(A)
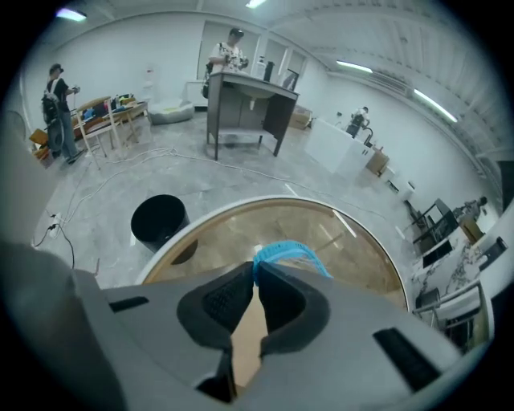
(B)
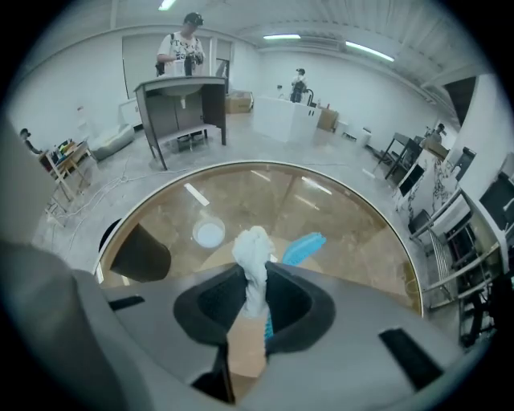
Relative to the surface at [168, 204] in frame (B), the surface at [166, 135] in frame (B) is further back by 31.3 inches.
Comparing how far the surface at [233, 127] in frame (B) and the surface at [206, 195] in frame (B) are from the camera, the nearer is the surface at [206, 195] in frame (B).
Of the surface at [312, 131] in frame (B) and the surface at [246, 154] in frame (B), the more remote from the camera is the surface at [312, 131] in frame (B).
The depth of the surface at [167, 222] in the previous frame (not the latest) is 20.2 inches.
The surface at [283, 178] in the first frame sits 44.3 inches from the camera.
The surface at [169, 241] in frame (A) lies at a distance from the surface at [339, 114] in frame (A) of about 224.2 inches.
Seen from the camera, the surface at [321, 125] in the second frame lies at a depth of 118.6 inches.
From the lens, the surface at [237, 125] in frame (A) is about 51.4 inches away.
